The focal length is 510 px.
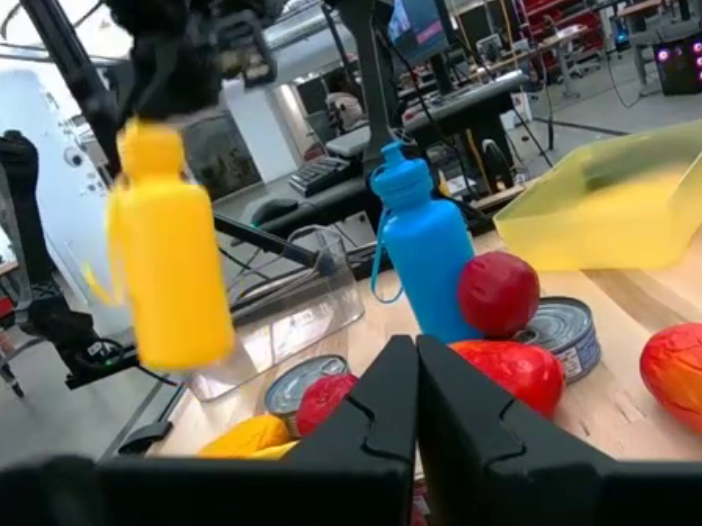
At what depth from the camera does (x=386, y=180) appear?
43.9 cm

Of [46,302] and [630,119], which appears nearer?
[46,302]

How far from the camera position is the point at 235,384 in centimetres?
60.2

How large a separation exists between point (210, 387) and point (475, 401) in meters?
0.574

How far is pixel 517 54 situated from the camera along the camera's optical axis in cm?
512.3

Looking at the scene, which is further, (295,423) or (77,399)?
(77,399)

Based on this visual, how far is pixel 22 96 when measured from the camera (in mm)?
4125

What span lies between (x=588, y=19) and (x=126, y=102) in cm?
599.5

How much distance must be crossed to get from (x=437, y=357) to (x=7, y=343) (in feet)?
15.415

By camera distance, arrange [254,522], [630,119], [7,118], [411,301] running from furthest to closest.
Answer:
[630,119] > [7,118] > [411,301] > [254,522]

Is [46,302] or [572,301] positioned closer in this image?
[572,301]

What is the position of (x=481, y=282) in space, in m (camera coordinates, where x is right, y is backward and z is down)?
(0.104, -0.401, 0.016)

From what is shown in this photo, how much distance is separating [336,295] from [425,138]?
2.201ft

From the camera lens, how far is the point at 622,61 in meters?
5.603

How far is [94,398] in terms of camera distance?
3.234m

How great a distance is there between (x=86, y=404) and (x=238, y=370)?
10.165 ft

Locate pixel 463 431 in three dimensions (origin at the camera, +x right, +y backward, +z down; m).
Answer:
(0.015, -0.067, 0.022)

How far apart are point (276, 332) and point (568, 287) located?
1.165 feet

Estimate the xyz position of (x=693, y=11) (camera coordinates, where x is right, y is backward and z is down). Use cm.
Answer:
(311.5, -452.7, -228.6)

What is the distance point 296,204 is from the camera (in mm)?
1208

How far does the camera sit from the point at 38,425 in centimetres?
319.8

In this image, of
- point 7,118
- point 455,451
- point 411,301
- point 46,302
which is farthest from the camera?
point 7,118

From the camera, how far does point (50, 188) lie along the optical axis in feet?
13.922
